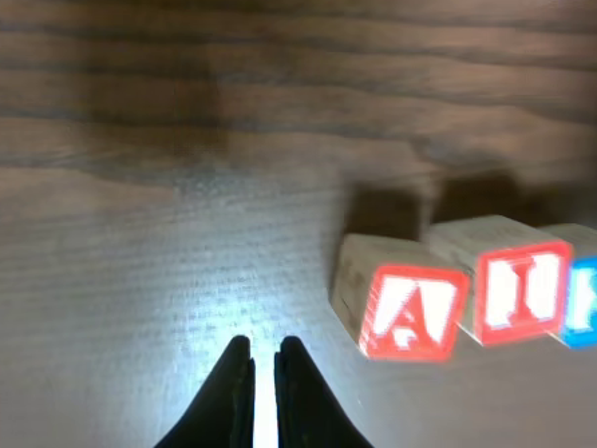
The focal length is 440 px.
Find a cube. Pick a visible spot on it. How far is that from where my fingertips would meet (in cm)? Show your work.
Where the fingertips would meet: pixel (257, 361), depth ~ 9.5 cm
Cube: pixel (399, 288), depth ~ 12.6 cm
Ahead = object depth - fingertip depth = 12.6 - 9.5 = 3.1 cm
Right of the fingertips ~ 4.1 cm
Down from the fingertips ~ -1.0 cm
Distance = sqrt(ahead**2 + right**2 + down**2) = sqrt(3.1**2 + 4.1**2 + (-1.0)**2) = 5.2 cm
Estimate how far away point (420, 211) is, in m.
0.154
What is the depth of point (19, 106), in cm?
12.6
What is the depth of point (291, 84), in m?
0.137
